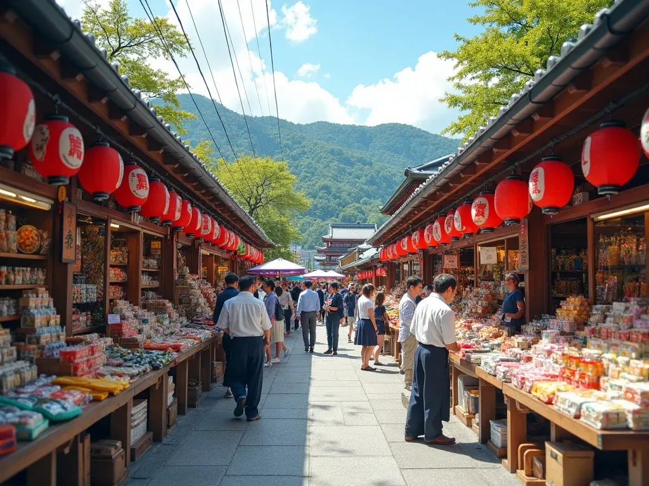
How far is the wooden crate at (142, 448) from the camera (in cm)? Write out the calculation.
Edge pixels: (152, 433), (130, 456)
Physical size ≈ 36.8 cm
Size in the image = √((152 − 130)² + (456 − 433)²) = 32 px
Focal length ≈ 520 px
Distance = focal length × physical size ÷ size in the image = 520 × 36.8 ÷ 32 = 598.0 cm
